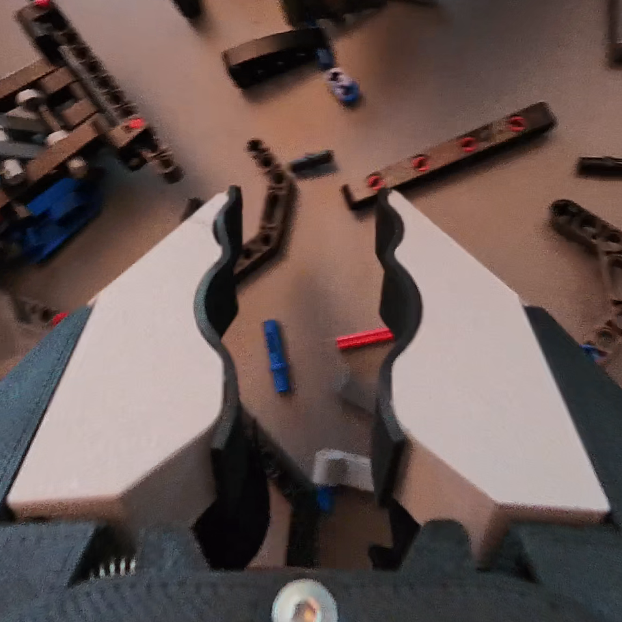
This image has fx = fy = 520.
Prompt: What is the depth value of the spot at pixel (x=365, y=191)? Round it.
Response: It's roughly 17 centimetres from the lens.

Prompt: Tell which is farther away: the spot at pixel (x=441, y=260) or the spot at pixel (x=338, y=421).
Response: The spot at pixel (x=338, y=421) is deeper.

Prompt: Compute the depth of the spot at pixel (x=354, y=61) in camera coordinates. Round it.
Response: Roughly 19 centimetres.

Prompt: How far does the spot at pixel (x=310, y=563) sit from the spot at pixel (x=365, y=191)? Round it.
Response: Roughly 11 centimetres in a straight line.

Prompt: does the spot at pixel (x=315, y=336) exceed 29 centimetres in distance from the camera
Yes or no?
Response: no

